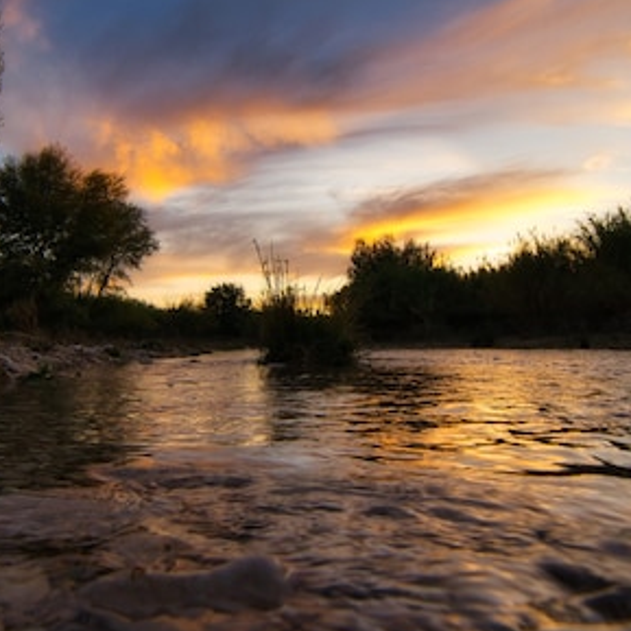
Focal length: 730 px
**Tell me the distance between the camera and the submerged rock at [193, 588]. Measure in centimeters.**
approximately 100.5cm

